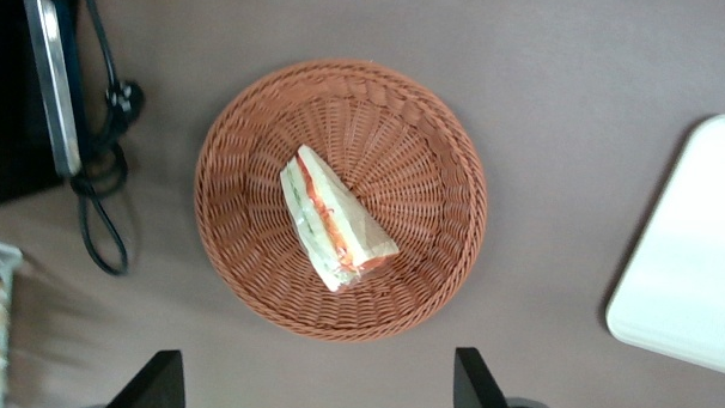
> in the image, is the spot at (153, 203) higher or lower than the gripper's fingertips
higher
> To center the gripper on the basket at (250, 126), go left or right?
left
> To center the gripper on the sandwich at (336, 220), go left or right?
left
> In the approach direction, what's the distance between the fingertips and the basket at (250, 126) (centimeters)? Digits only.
32.2
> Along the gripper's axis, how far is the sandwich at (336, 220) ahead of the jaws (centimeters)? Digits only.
25.8
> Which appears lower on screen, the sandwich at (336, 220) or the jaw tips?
the jaw tips
